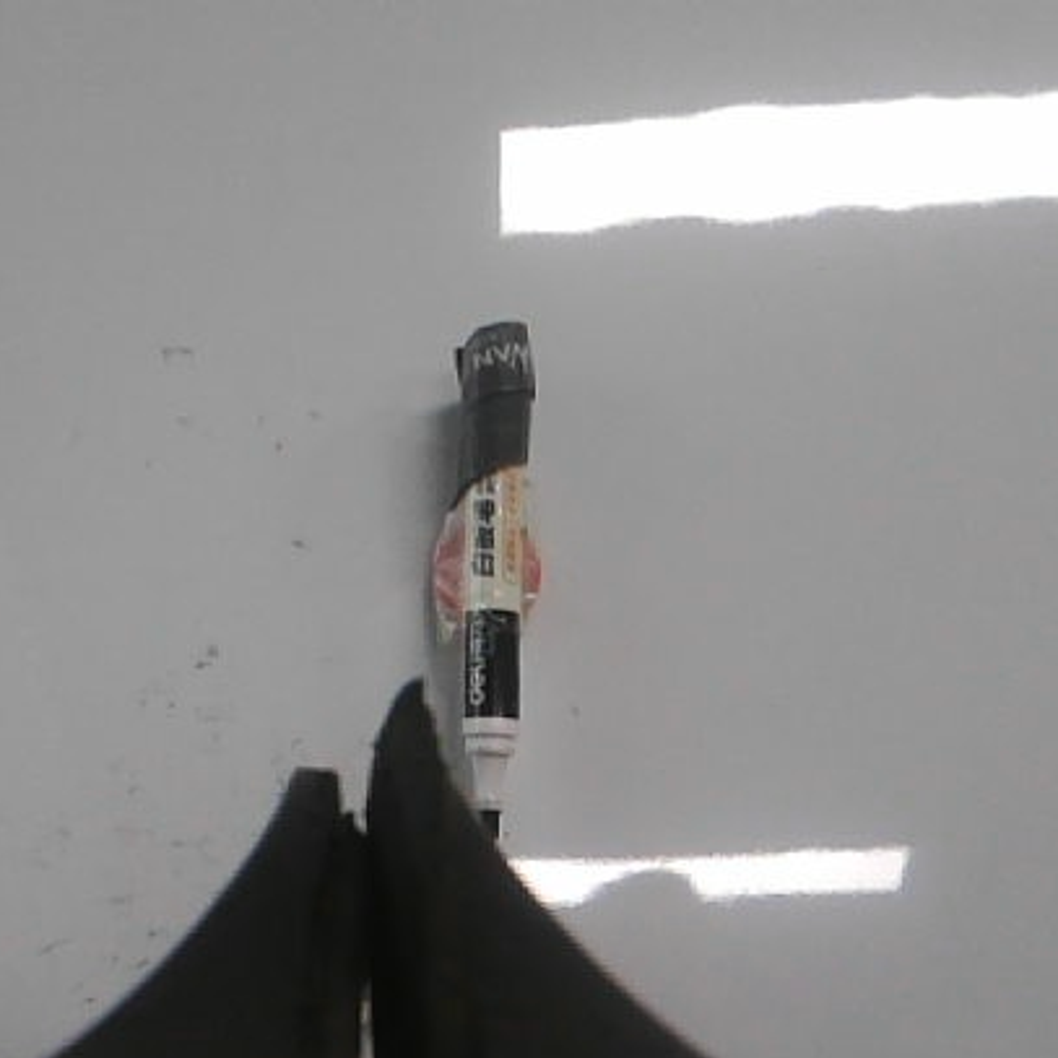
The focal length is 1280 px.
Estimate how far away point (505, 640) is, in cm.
33.0
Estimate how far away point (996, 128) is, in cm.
39.3
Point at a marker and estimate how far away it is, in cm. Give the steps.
Location: (492, 365)
Opposite edges: (493, 326), (500, 822)
Apparent size = √((500 - 493)² + (822 - 326)²) = 496 px
Real size ≈ 13.4 cm
Distance = focal length · real size / apparent size = 1280 · 13.4 / 496 = 34.6 cm
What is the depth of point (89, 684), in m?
0.35
